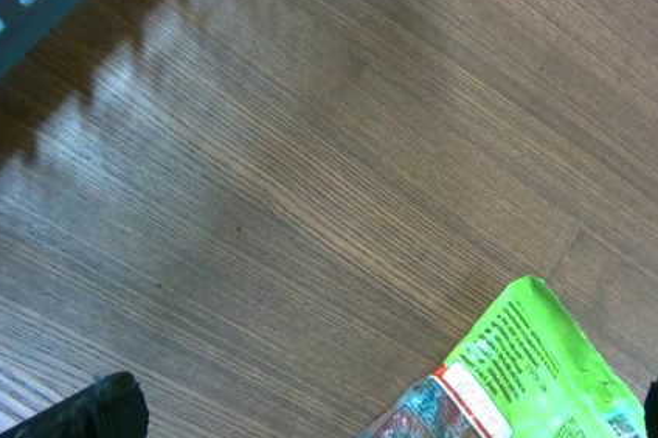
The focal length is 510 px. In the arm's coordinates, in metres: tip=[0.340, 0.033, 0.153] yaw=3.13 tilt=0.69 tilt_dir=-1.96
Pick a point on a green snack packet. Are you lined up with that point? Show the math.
Green snack packet: at (523, 396)
Going straight down, the gripper lands at: (297, 345)
Offset right in the image ~ 0.115 m
Offset up in the image ~ -0.027 m
Image right, in the arm's axes = (cos(yaw), sin(yaw)) = (cos(3.13), sin(3.13)) = (-1.000, 0.012)
Image up, in the arm's axes = (-sin(yaw), cos(yaw)) = (-0.012, -1.000)
Move = offset right * image right + offset up * image up = 0.115 * (-1.000, 0.012) + (-0.027) * (-0.012, -1.000) = (-0.115, 0.028) m
Goal = tip + move = (0.340, 0.033) + (-0.115, 0.028) = (0.225, 0.061) m
Length of the move = sqrt((-0.115)**2 + 0.028**2) = 0.118 m
Lined up (within 0.02 m)? 0.118 >= 0.02, so no
